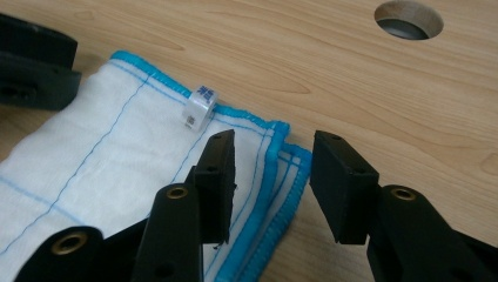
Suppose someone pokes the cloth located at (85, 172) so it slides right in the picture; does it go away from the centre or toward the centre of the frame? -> toward the centre
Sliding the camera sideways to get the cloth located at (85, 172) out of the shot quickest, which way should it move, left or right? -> right
